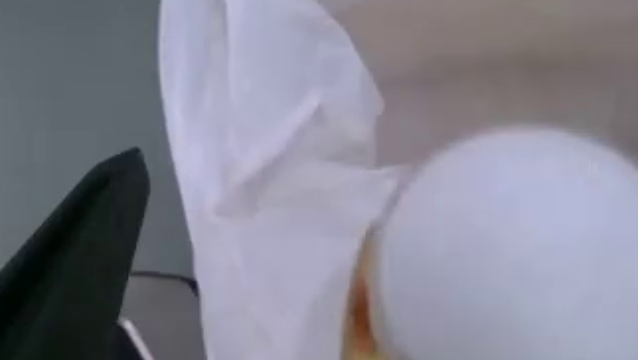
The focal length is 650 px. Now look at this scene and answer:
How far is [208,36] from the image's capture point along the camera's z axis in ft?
0.655

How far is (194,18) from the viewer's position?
0.201 meters

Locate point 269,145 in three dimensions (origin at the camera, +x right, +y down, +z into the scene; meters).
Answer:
(-0.014, -0.010, 0.185)

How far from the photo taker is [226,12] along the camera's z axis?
0.660 ft

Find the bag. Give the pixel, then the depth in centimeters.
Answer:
[271,184], 18.5 centimeters

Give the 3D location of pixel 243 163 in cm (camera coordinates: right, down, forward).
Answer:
(-2.0, -0.5, 17.9)

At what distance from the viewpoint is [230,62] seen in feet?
0.633

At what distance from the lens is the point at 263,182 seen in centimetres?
18.3

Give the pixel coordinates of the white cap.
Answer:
[528,321]

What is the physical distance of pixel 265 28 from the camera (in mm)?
201

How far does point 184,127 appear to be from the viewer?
18.7 centimetres

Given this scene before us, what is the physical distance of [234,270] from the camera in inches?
6.82
